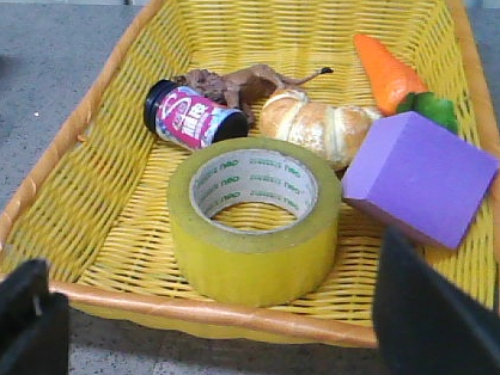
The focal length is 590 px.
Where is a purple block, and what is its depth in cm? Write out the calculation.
Location: (414, 176)
Edges: (362, 147), (476, 209)
Size in pixels = sqrt((476 - 362)^2 + (209 - 147)^2) = 130 px
Actual size: about 7.7 cm
Depth = focal length * actual size / size in pixels = 590 * 7.7 / 130 = 34.9 cm
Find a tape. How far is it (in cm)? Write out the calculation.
Location: (233, 265)
Edges: (170, 222), (336, 222)
Size in pixels = 336 - 170 = 166 px
Actual size: about 9.9 cm
Depth = focal length * actual size / size in pixels = 590 * 9.9 / 166 = 35.2 cm
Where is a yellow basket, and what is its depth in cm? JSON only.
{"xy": [86, 211], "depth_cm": 41.0}
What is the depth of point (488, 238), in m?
0.33
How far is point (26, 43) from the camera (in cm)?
70.2
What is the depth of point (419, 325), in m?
0.10
